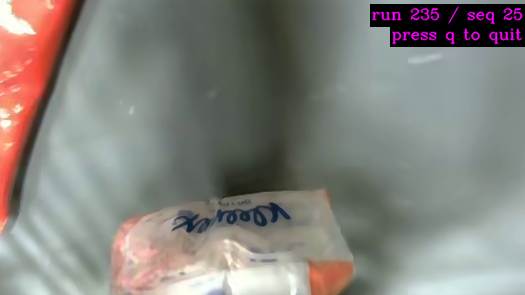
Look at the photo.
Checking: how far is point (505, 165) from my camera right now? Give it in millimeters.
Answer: 100
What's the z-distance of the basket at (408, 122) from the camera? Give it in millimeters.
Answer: 93
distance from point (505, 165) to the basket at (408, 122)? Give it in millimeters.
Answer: 33
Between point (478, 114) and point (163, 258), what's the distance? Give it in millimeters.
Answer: 85
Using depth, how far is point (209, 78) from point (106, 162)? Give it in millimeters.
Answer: 42
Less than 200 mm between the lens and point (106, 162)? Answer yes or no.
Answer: yes
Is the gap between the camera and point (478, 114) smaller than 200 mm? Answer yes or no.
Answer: yes
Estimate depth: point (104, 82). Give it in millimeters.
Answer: 86
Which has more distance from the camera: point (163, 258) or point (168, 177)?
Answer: point (168, 177)
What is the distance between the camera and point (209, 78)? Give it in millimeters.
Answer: 86
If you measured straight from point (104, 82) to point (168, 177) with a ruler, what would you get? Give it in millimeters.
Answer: 33
